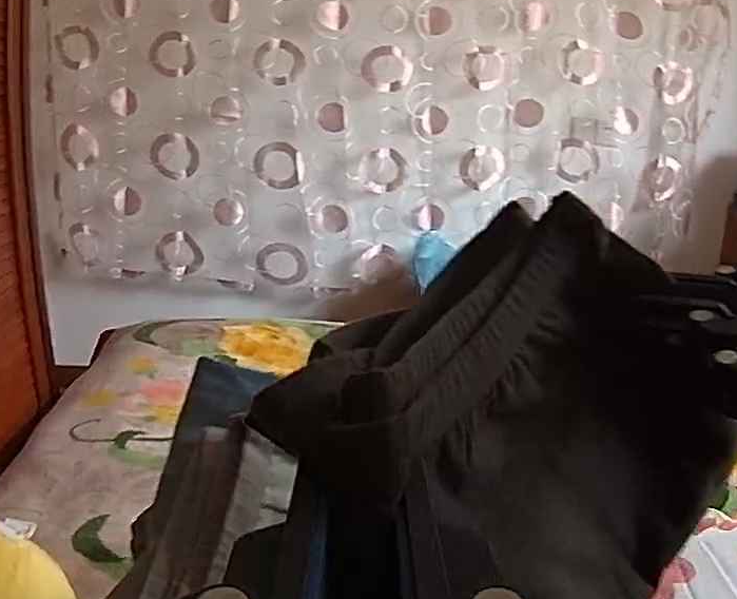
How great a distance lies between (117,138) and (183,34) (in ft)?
1.20

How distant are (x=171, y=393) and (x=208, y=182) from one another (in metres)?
1.01

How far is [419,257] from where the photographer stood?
1979mm

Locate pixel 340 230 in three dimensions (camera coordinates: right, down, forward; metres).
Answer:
(-0.085, -0.207, 1.962)

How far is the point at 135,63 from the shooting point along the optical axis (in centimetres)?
172.8

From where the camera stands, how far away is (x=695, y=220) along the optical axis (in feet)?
6.61

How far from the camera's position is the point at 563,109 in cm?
187.7

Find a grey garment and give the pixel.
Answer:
(189,519)

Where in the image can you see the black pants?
[545,413]

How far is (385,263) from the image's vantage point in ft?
6.58

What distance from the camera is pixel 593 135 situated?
1.91m

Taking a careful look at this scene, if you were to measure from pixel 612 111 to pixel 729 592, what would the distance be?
1799mm

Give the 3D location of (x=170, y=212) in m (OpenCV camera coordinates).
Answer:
(-0.593, -0.264, 1.897)

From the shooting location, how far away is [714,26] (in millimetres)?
1788

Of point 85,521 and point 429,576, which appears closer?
point 429,576

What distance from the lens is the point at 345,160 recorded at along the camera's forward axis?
1.89m

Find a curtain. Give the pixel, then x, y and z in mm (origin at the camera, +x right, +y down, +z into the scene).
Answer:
[377, 77], at (28, -638, 1812)

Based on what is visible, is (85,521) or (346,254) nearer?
(85,521)

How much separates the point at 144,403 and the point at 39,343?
258mm

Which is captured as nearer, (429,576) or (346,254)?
(429,576)
